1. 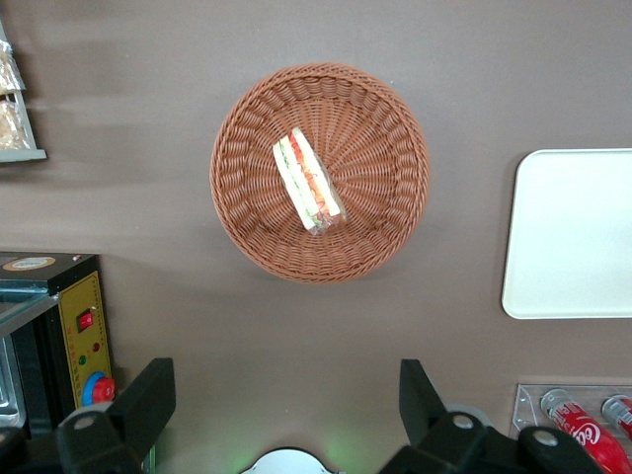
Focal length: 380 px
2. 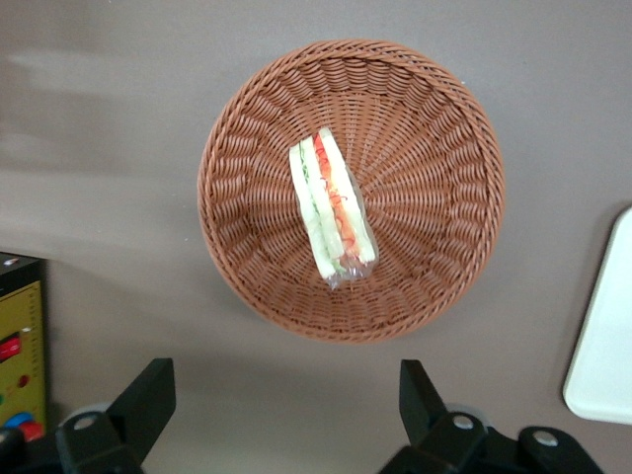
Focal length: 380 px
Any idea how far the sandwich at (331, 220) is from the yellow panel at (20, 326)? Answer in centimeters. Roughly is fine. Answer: 39 cm
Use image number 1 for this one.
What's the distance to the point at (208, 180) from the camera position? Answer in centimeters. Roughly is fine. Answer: 57 cm
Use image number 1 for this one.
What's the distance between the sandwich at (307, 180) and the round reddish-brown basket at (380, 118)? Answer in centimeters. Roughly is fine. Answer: 14 cm
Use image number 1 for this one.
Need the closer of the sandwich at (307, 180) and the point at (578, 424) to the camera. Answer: the sandwich at (307, 180)
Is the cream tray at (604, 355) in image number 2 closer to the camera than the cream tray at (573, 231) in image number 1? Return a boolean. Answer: true
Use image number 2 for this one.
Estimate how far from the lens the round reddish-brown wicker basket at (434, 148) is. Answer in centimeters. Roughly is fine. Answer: 39 cm
